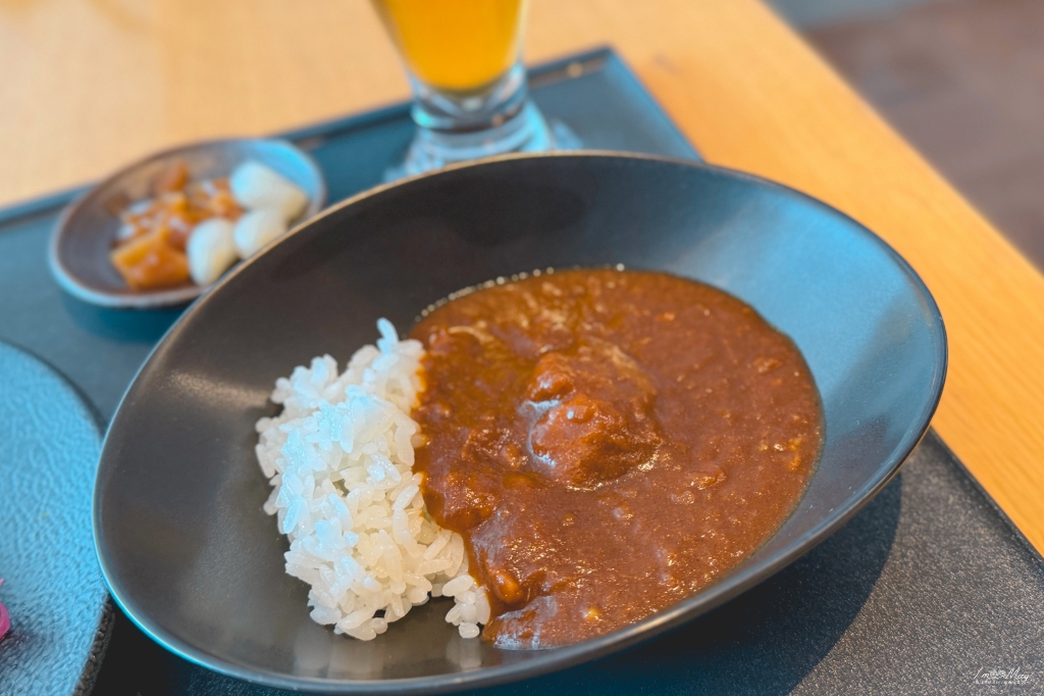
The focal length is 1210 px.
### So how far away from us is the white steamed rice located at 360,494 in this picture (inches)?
The camera is 12.7 in from the white steamed rice located at 360,494.

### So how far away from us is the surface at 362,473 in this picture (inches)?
The camera is 13.0 in from the surface at 362,473.

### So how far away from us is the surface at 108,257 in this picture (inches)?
The camera is 17.7 in from the surface at 108,257.

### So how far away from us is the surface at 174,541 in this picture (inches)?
The camera is 12.3 in from the surface at 174,541.

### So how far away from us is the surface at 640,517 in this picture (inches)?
The camera is 12.1 in from the surface at 640,517.

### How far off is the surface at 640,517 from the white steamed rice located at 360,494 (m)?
It's about 0.074 m.

